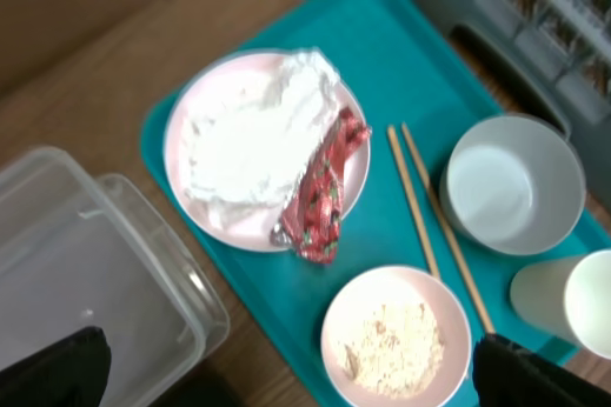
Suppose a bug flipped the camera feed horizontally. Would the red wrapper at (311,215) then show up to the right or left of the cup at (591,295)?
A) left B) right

B

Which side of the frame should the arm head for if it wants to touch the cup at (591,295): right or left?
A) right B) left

A

